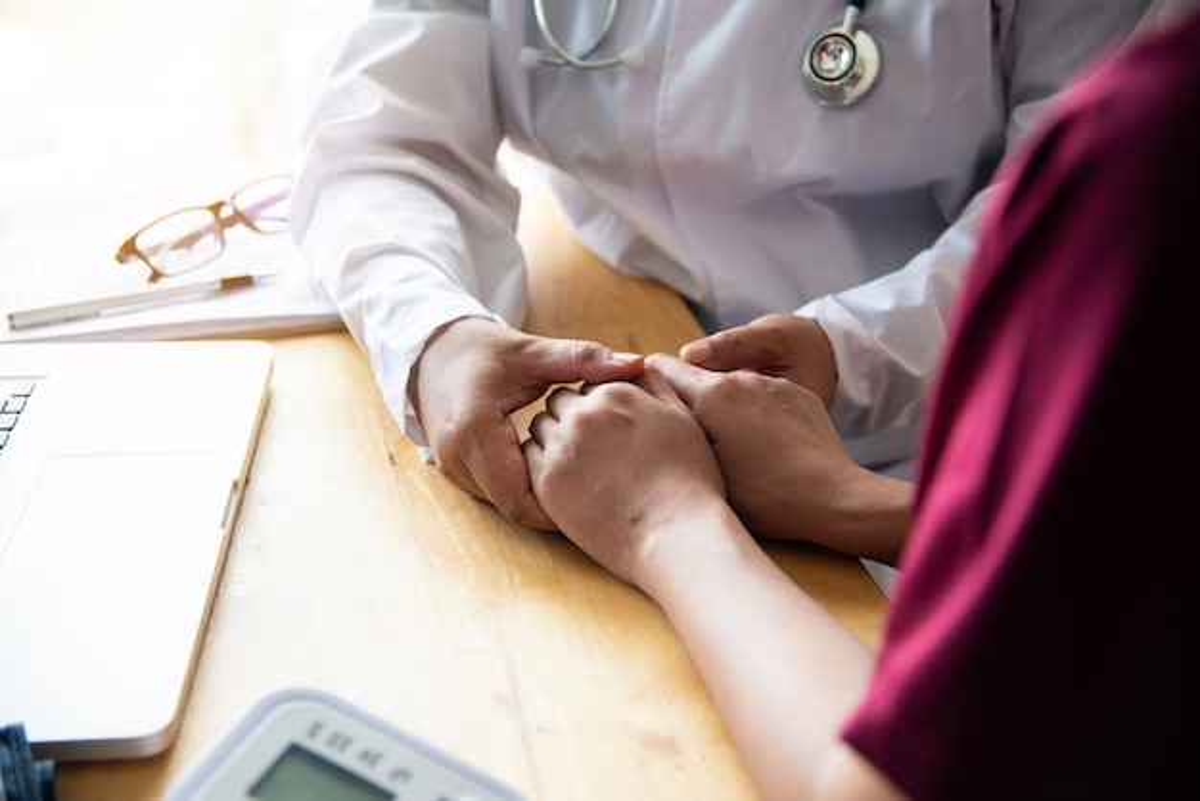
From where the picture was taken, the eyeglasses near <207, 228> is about 1.37 m away.
